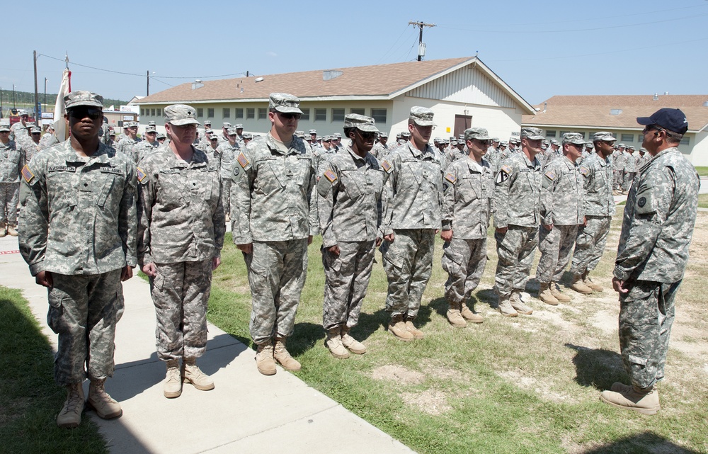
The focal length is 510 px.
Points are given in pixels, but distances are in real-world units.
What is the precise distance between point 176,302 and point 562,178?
5.47m

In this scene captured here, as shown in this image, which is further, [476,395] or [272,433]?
[476,395]

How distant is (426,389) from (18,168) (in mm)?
9547

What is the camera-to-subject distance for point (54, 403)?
369 cm

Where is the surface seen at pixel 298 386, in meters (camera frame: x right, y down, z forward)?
(-0.46, 1.32, 4.19)

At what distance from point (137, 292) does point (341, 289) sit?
320 cm

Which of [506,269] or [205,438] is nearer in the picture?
[205,438]

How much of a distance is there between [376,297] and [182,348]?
3224 millimetres

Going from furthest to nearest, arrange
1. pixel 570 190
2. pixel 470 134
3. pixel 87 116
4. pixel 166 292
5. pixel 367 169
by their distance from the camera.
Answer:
pixel 570 190
pixel 470 134
pixel 367 169
pixel 166 292
pixel 87 116

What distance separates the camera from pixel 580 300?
7215 millimetres

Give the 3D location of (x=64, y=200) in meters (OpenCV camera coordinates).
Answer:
(-1.87, -0.17, 3.27)

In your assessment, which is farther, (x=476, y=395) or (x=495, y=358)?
(x=495, y=358)

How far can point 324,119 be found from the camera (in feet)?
75.8

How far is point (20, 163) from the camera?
10016 millimetres

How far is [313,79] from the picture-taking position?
88.5 feet

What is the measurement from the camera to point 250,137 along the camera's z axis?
16.5 meters

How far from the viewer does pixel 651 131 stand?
392cm

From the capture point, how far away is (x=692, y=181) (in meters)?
3.73

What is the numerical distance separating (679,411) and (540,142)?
3.29 metres

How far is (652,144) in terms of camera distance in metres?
3.94

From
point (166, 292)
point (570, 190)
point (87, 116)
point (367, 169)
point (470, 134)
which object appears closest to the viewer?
point (87, 116)

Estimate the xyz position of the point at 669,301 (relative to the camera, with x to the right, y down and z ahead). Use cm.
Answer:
(247, 58, 395)

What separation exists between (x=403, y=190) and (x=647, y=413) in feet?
9.40
